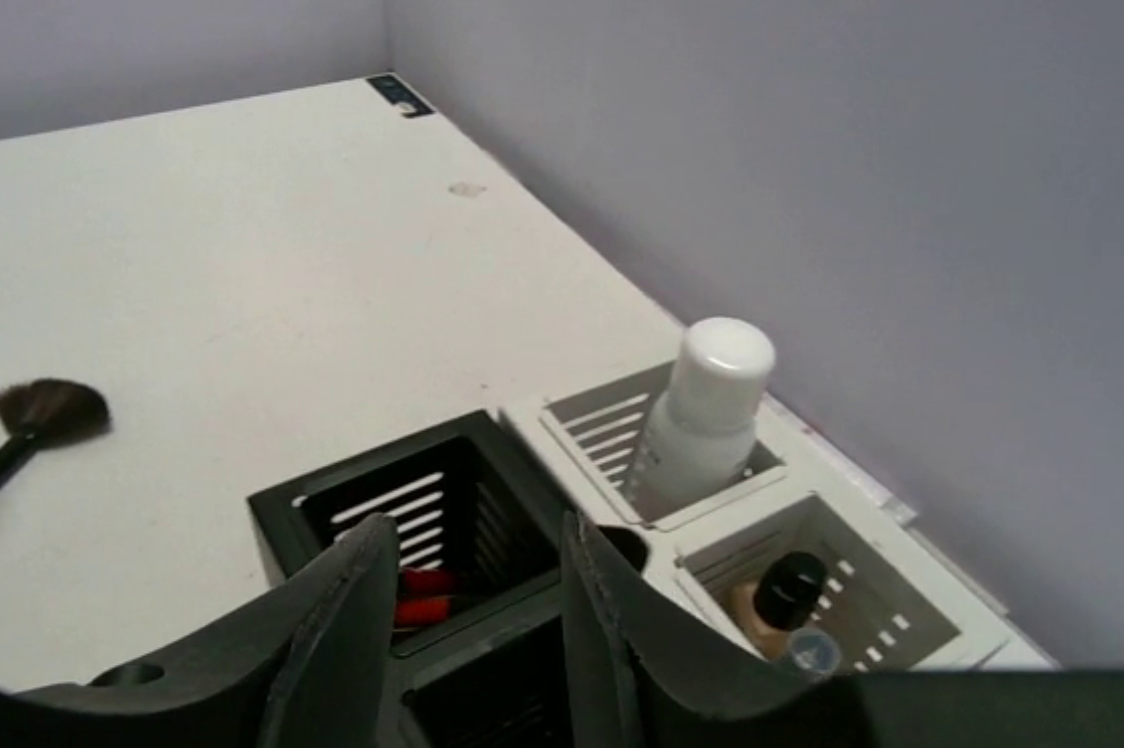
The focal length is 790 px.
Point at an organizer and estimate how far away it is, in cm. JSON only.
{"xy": [370, 479], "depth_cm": 31.7}
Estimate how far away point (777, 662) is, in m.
0.289
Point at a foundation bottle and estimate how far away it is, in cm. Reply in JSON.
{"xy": [783, 600], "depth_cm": 30.8}
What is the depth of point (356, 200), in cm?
70.1
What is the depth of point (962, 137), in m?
0.399
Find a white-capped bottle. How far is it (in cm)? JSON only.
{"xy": [708, 405], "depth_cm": 30.1}
